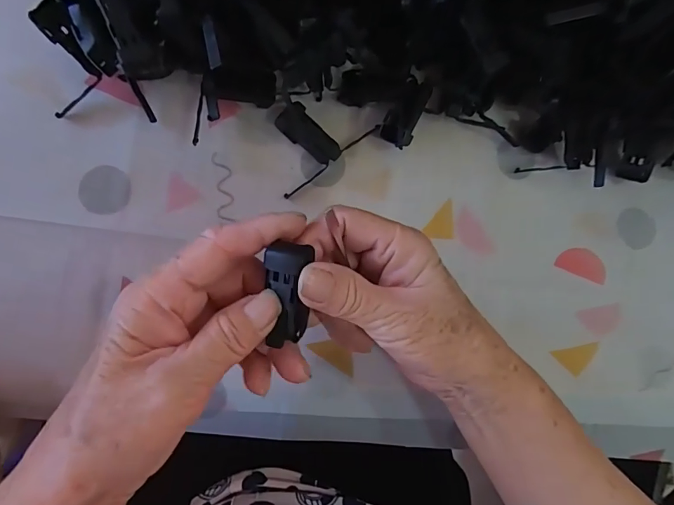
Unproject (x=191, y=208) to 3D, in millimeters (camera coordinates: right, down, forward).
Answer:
(-97, -29, 277)

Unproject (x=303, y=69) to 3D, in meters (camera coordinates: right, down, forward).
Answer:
(-0.020, -0.107, 0.246)

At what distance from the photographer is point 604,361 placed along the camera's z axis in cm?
30.4

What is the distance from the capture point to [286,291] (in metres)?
0.193

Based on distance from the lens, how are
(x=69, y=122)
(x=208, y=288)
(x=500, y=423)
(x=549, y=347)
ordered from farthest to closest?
(x=549, y=347) > (x=69, y=122) > (x=500, y=423) > (x=208, y=288)

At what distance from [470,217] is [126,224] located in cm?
23.5

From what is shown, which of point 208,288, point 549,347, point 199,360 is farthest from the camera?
point 549,347

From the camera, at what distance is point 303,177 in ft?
0.954

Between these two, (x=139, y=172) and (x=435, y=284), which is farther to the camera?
(x=139, y=172)

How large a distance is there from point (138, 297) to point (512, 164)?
269mm

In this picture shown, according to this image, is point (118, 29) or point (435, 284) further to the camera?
point (118, 29)

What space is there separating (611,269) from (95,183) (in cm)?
36.7

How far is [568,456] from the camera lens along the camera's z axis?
0.730 feet

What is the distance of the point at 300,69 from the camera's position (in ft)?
0.805

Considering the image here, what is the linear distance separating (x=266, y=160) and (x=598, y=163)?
0.787 feet

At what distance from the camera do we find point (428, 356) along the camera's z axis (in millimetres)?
201

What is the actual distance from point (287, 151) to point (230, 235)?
0.125 meters

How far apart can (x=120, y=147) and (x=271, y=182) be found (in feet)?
0.329

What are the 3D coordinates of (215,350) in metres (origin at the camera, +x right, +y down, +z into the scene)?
(-0.051, 0.041, 0.174)

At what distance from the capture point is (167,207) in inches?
10.77

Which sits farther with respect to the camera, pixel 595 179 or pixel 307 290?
pixel 595 179

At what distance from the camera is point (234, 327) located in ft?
0.597

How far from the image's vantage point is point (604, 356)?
0.999 feet
